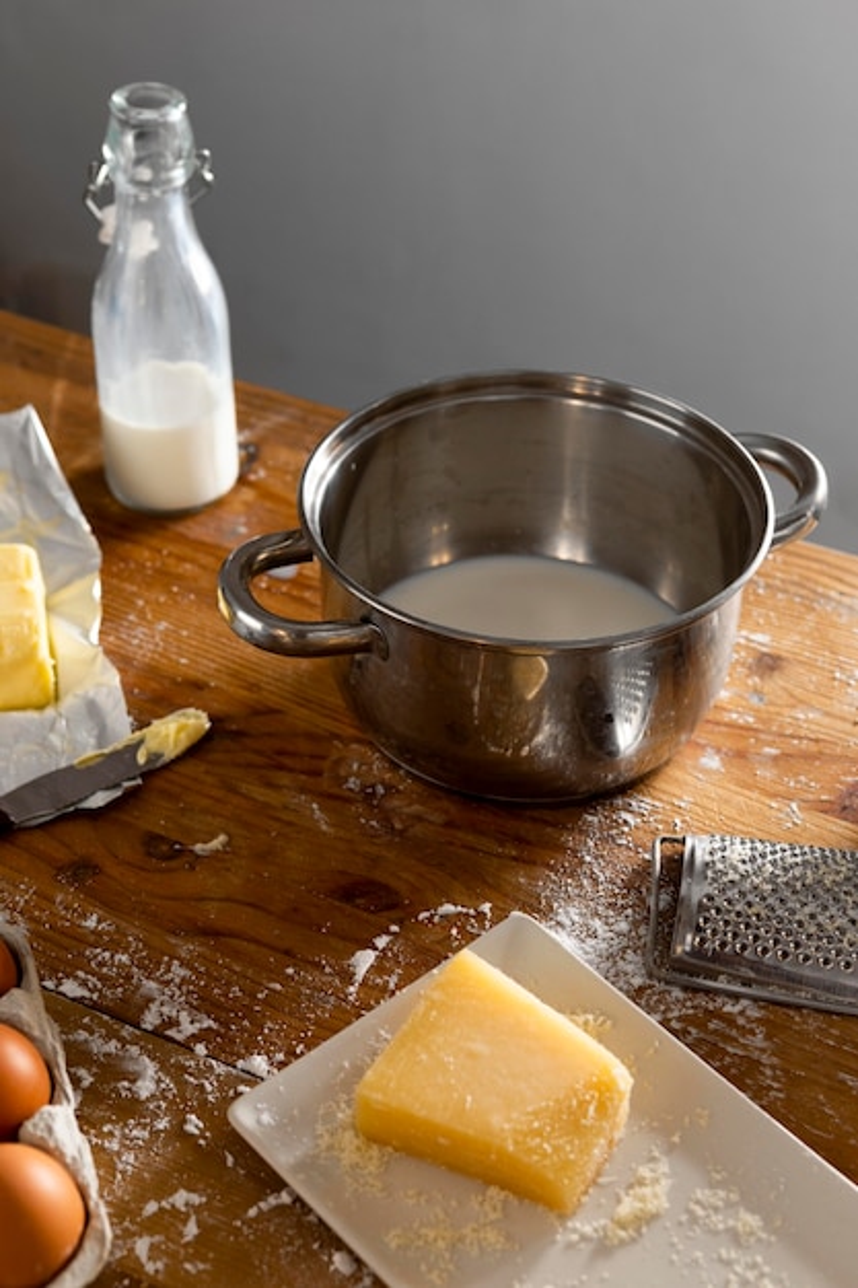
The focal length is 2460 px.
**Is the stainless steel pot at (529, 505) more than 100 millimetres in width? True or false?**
True

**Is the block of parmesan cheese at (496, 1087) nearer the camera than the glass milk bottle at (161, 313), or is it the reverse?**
The block of parmesan cheese

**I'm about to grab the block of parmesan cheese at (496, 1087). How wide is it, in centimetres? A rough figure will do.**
7 centimetres

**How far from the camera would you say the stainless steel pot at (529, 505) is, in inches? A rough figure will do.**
48 inches

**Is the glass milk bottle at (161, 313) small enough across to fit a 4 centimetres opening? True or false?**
False

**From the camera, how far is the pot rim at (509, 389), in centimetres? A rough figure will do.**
119 centimetres

